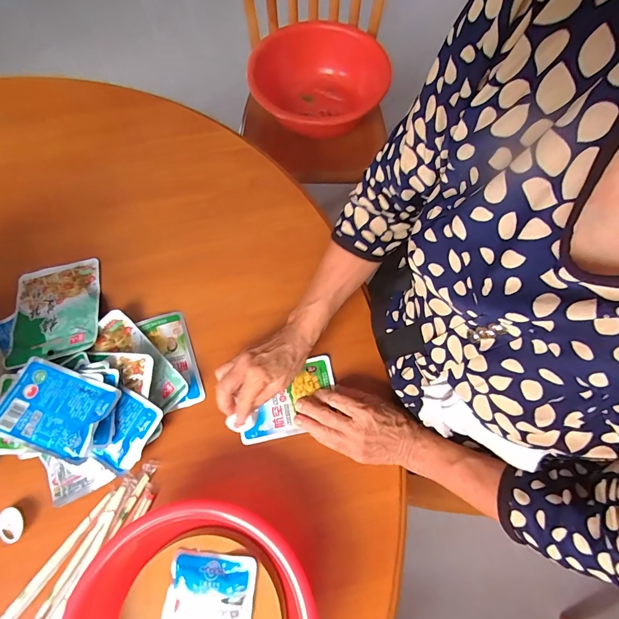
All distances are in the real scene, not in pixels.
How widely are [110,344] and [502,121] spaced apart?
0.47 m

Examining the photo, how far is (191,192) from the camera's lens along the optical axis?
560 mm

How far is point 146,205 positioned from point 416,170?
42.3cm

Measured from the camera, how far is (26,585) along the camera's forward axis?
38.9 cm

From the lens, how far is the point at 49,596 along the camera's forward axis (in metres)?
0.38

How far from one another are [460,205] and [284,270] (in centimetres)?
30.6

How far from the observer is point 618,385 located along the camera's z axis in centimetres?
20.5

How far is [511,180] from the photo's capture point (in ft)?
0.67

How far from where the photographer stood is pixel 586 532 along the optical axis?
10.74 inches

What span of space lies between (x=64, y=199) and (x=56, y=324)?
8.33 inches

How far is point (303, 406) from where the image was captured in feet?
1.45

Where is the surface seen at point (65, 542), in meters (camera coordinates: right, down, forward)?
(-0.273, 0.260, 0.398)

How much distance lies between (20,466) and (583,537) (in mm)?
569

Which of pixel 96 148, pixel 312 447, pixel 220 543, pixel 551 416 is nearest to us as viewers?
pixel 551 416

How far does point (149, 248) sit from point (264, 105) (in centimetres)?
67.3

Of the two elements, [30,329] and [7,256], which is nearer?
[30,329]

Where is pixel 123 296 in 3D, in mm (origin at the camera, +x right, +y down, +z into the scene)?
(-259, -19, 496)

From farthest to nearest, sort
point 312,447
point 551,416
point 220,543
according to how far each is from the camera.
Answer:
point 312,447
point 220,543
point 551,416

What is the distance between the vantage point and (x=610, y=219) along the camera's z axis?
0.17 m

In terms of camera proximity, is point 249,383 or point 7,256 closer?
point 249,383

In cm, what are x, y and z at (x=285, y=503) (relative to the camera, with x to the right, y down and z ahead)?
(-2.8, 23.1, 42.5)

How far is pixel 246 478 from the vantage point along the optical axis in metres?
0.43

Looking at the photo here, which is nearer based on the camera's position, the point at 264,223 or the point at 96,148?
the point at 264,223
